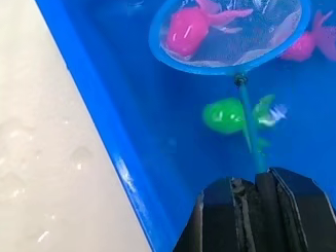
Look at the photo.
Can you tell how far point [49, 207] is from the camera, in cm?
23.9
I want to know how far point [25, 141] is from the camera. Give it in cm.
26.8
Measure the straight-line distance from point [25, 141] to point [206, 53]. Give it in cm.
14.0
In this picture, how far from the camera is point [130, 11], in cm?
25.7
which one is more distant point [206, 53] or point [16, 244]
point [16, 244]
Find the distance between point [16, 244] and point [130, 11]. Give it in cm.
15.1
